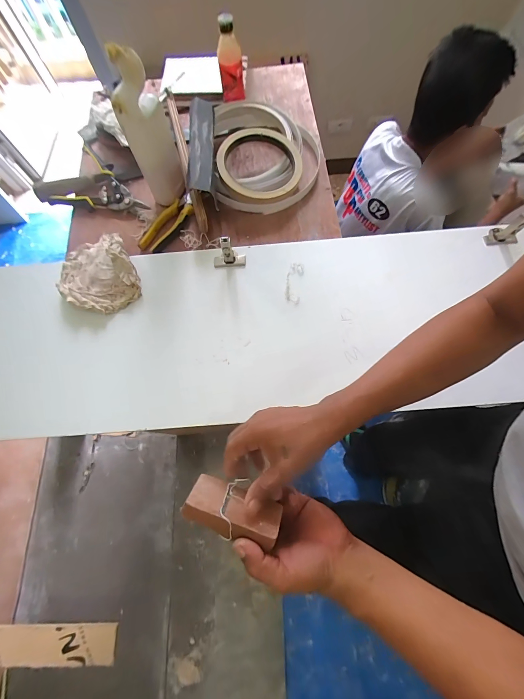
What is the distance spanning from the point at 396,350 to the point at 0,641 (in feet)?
4.96

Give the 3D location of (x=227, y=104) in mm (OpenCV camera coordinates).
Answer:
(-82, -576, 680)

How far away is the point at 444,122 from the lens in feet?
2.28

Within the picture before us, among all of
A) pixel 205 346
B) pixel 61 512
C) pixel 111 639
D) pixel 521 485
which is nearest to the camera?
pixel 521 485

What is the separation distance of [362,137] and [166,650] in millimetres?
2342

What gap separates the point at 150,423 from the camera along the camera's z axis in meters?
0.49

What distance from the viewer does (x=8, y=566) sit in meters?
1.12

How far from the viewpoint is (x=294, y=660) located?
39.90 inches

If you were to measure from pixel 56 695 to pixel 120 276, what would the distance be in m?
1.43

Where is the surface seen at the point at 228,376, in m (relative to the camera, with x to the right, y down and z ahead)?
(-0.060, 0.049, 0.517)

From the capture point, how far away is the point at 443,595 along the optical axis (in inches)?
11.20

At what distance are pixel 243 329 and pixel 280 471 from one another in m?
0.29

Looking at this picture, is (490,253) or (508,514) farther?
(490,253)

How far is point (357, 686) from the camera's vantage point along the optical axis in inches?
38.44

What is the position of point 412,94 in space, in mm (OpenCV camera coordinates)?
(723, -1220, 1385)

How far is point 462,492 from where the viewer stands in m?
0.49

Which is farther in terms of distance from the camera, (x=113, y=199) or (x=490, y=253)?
(x=113, y=199)

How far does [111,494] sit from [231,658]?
71.8cm

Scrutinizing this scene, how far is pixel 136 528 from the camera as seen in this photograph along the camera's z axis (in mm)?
1132

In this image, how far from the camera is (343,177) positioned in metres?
1.59

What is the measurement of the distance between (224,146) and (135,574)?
1.41 metres

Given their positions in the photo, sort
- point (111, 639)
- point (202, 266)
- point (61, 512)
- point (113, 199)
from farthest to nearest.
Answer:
point (61, 512) → point (111, 639) → point (113, 199) → point (202, 266)

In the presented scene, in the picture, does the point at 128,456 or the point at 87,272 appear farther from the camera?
the point at 128,456
